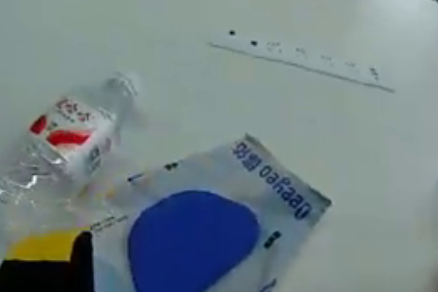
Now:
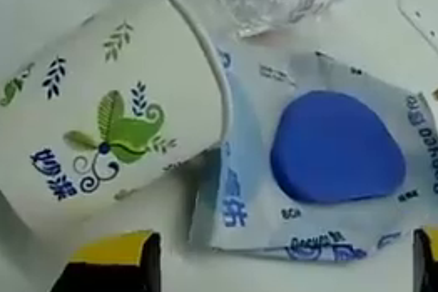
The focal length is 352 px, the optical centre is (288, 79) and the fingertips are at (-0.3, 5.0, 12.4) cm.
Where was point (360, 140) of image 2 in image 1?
[203, 222]
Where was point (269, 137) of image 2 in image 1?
[127, 274]
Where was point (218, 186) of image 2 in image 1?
out of view
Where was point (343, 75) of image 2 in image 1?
[162, 179]
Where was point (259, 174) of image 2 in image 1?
out of view
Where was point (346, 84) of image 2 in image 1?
[169, 184]
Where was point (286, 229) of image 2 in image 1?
out of view
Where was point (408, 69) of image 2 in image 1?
[229, 110]
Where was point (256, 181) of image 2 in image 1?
out of view
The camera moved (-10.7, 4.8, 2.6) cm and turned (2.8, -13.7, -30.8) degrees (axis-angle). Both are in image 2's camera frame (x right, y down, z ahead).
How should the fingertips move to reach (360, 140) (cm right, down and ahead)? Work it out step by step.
Match in image 1: (203, 222)
Lens distortion: too large to triangulate
Depth ≈ 22.5 cm
Right of the camera = (x − centre x) × depth ÷ focal length = (360 − 288) × 22.5 ÷ 352 = 4.6 cm
Down from the camera = (y − centre y) × depth ÷ focal length = (140 − 79) × 22.5 ÷ 352 = 3.9 cm
From the fingertips = (right, down, depth) − fingertips = (4.6, 3.9, 22.5) − (-0.3, 5.0, 12.4) = (4.9, -1.1, 10.1) cm
If I closed now, would that point be between the fingertips? no
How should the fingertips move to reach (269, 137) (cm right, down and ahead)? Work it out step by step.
Match in image 1: (127, 274)
Lens distortion: too large to triangulate
Depth ≈ 19.0 cm
Right of the camera = (x − centre x) × depth ÷ focal length = (269 − 288) × 19.0 ÷ 352 = -1.0 cm
Down from the camera = (y − centre y) × depth ÷ focal length = (137 − 79) × 19.0 ÷ 352 = 3.1 cm
From the fingertips = (right, down, depth) − fingertips = (-1.0, 3.1, 19.0) − (-0.3, 5.0, 12.4) = (-0.7, -1.9, 6.6) cm
If I closed now, would that point be between the fingertips? no
